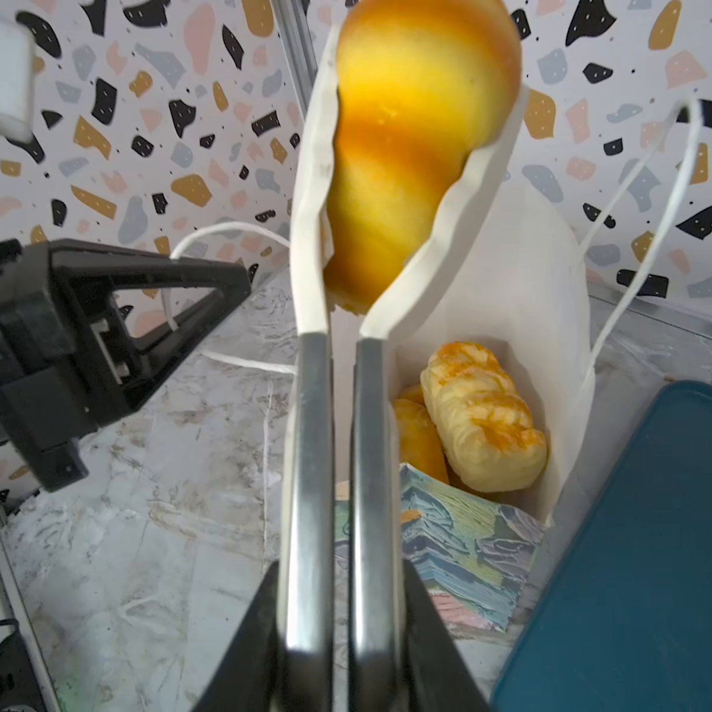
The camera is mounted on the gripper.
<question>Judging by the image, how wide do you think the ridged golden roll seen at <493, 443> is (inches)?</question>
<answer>Somewhere near 2.2 inches.</answer>
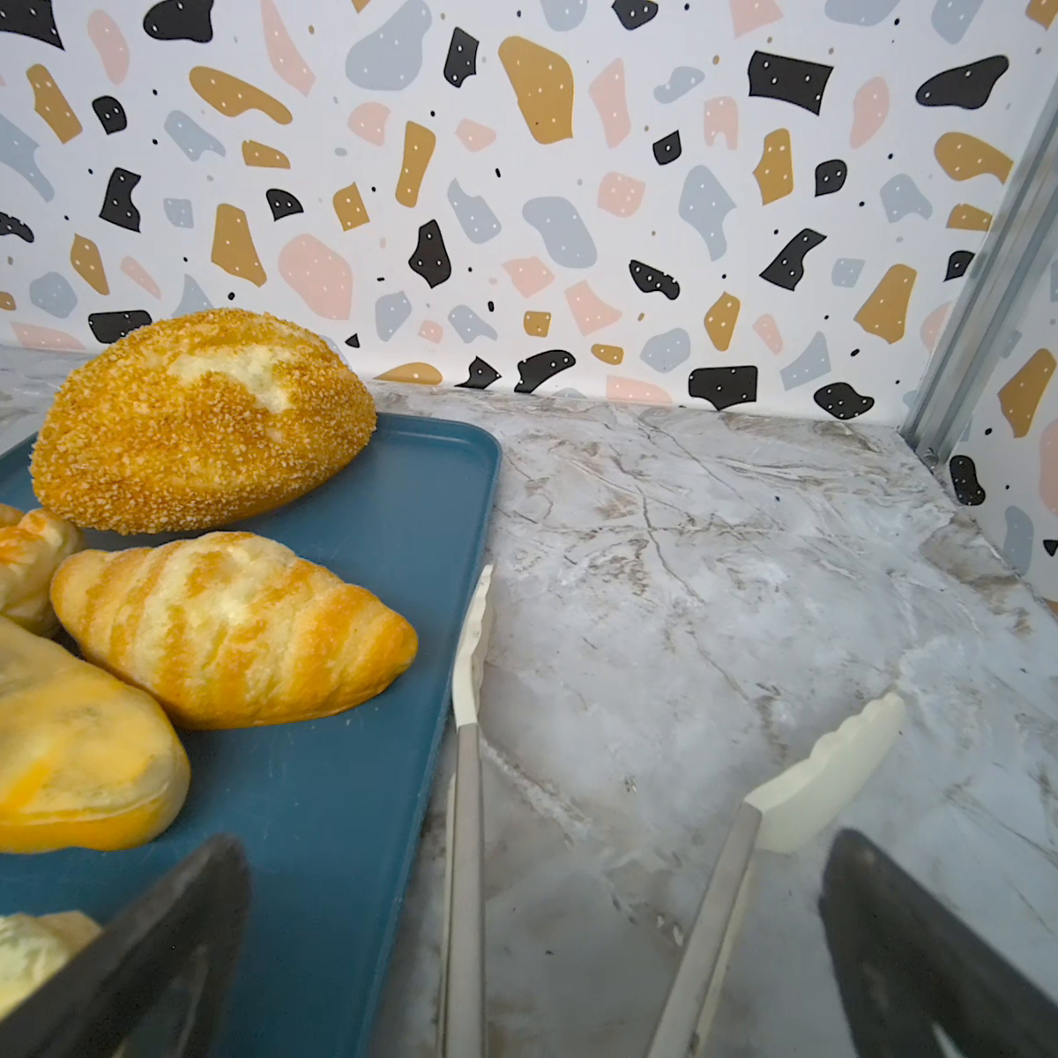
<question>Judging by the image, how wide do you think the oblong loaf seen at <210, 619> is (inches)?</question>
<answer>Somewhere near 2.6 inches.</answer>
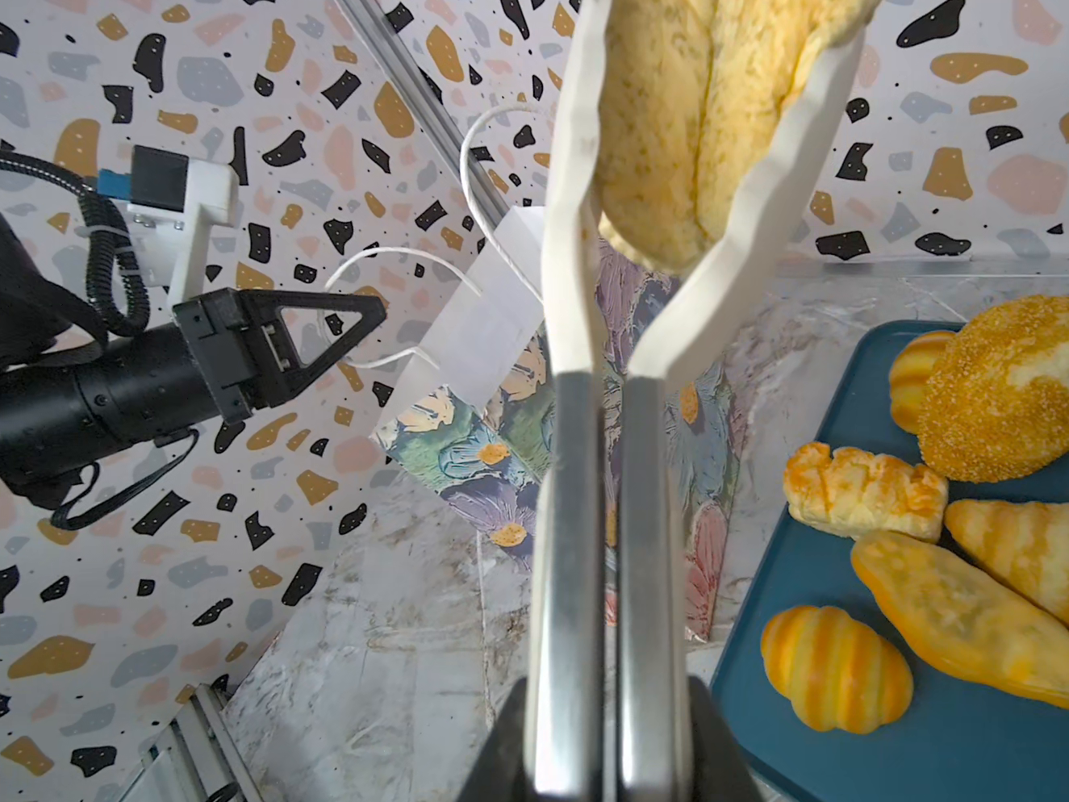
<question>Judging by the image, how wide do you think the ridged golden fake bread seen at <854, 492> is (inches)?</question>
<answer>Somewhere near 2.3 inches.</answer>
